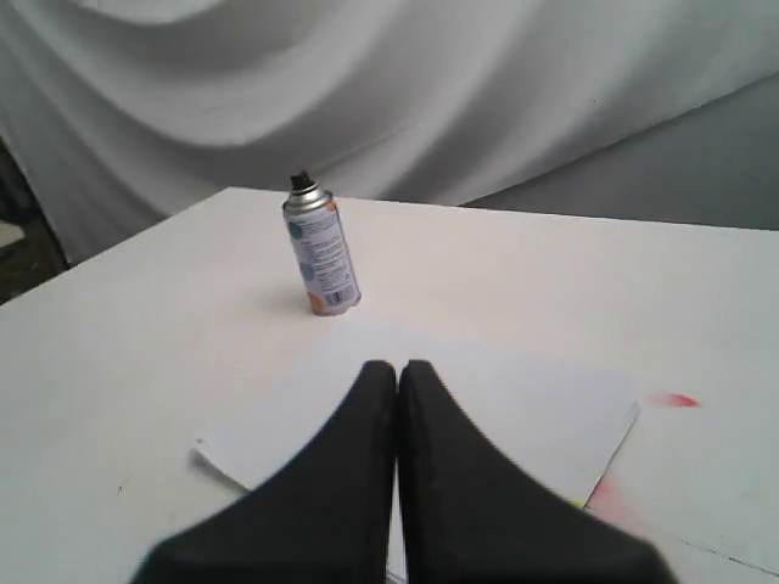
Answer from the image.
Is the strip of image to the left of the paper seen at 558,416 wider than the strip to its right?
=> yes
Is the paper seen at 558,416 less or more of a hazard to an arm working on the left side of the view than to one on the right?
=> less
